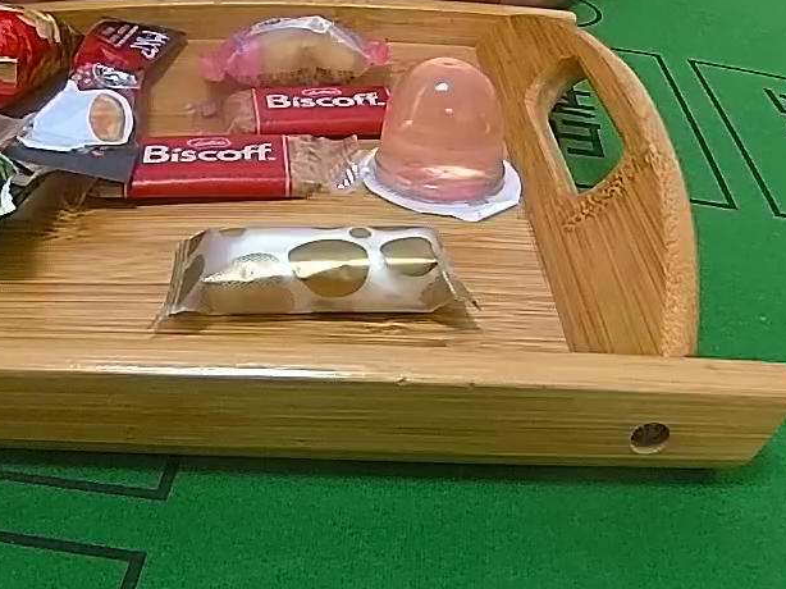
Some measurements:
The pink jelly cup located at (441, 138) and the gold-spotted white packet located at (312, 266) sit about 7 centimetres from each other.
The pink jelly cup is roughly 3 centimetres across.
